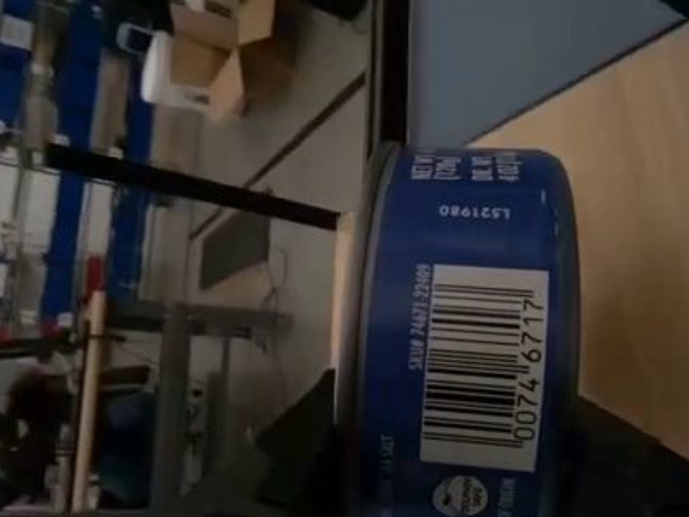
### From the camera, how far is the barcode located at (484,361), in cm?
Roughly 8 cm

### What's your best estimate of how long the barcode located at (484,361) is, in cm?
Roughly 3 cm

